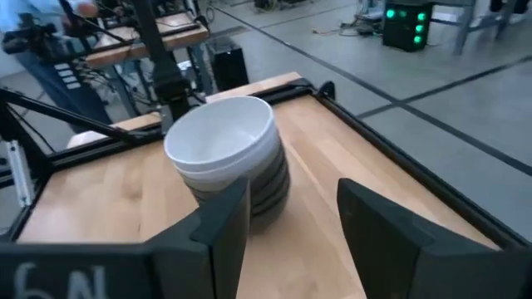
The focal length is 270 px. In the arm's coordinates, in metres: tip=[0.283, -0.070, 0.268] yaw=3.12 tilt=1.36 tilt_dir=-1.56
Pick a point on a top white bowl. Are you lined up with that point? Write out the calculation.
Top white bowl: at (211, 137)
Spot straight below the gripper: below the picture
Offset right in the picture: about -0.114 m
Offset up in the picture: about 0.275 m
Picture right, in the arm's axes = (cos(yaw), sin(yaw)) = (cos(3.12), sin(3.12)) = (-1.000, 0.022)
Picture up, in the arm's axes = (-sin(yaw), cos(yaw)) = (-0.022, -1.000)
Move = offset right * picture right + offset up * picture up = -0.114 * (-1.000, 0.022) + 0.275 * (-0.022, -1.000) = (0.108, -0.278) m
New position = tip + move = (0.283, -0.070) + (0.108, -0.278) = (0.391, -0.348) m
Length of the move = sqrt(0.108^2 + (-0.278)^2) = 0.298 m
Lined up (within 0.02 m)? 0.298 >= 0.02, so no
